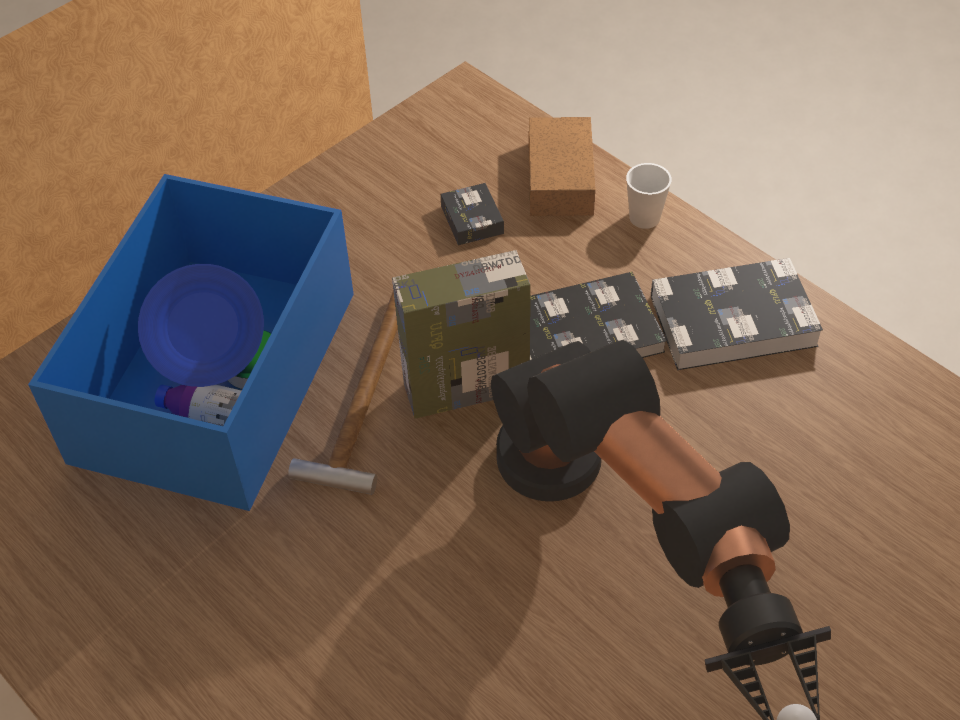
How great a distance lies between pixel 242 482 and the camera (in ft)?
5.365

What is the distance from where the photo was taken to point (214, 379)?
173.1 centimetres

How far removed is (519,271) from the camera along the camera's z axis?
1.636 metres

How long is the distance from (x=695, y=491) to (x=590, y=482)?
0.873 feet

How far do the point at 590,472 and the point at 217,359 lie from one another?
509 millimetres

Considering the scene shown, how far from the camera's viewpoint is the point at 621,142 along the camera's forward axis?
299.8 cm

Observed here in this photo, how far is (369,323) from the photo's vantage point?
187.3cm

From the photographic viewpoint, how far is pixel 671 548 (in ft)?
4.841

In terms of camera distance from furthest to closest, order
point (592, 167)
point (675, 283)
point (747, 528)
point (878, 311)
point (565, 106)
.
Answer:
1. point (565, 106)
2. point (878, 311)
3. point (592, 167)
4. point (675, 283)
5. point (747, 528)

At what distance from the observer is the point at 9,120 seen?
1.987 meters

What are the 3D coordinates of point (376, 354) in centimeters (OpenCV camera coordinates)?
(-14.0, -0.7, 180.4)

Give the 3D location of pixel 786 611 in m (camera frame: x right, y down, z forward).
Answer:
(0.312, 0.256, 1.353)

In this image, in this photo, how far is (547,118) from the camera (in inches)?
80.83

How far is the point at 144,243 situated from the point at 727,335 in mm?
798

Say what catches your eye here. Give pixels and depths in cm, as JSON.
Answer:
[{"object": "book", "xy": [595, 317], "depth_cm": 183.7}, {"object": "box", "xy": [561, 166], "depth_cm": 198.5}]

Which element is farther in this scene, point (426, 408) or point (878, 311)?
point (878, 311)

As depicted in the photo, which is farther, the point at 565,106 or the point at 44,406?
the point at 565,106

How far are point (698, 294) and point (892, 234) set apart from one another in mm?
1124
